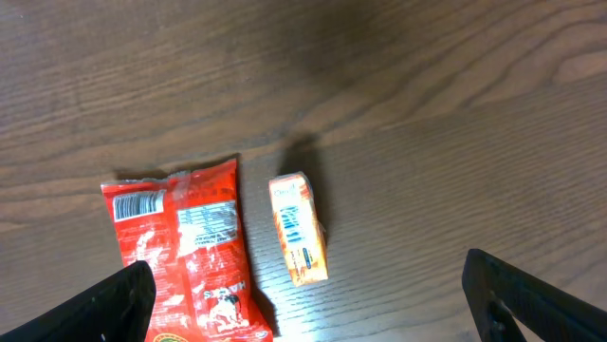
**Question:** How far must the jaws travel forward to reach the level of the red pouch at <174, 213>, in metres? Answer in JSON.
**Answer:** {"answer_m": 0.125}

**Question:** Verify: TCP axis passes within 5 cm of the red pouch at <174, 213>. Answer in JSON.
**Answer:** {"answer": false}

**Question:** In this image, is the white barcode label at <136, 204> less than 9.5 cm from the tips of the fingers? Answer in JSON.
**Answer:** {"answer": false}

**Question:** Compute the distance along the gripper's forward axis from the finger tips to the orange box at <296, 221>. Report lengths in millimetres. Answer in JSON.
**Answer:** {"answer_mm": 103}

